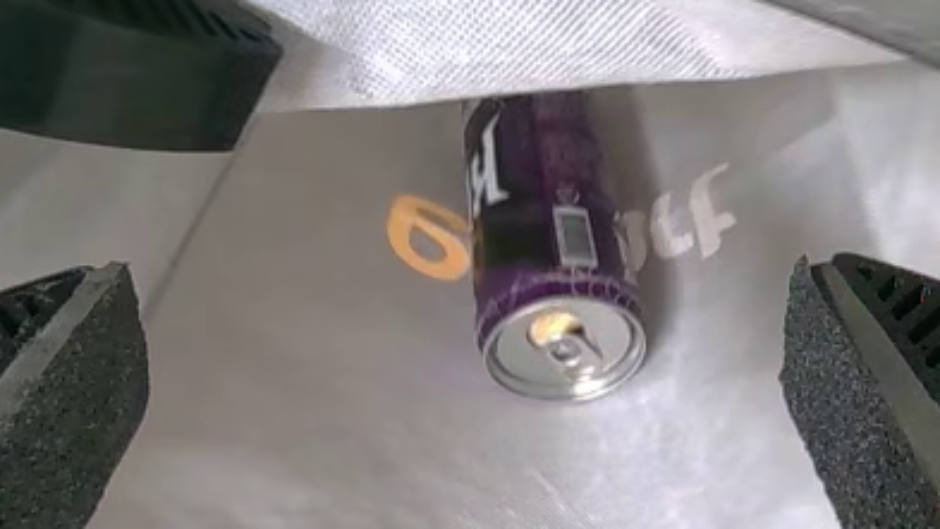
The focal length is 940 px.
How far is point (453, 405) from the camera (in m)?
0.32
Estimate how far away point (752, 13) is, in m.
0.15
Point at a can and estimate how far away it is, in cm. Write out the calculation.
Location: (560, 312)
Edges: (473, 253), (620, 242)
Apparent span = √((620 - 473)² + (253 - 242)²) = 147 px
True span ≈ 5.1 cm
Distance from the camera = focal length · true span / apparent span = 940 · 5.1 / 147 = 32.6 cm
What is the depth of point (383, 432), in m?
0.30
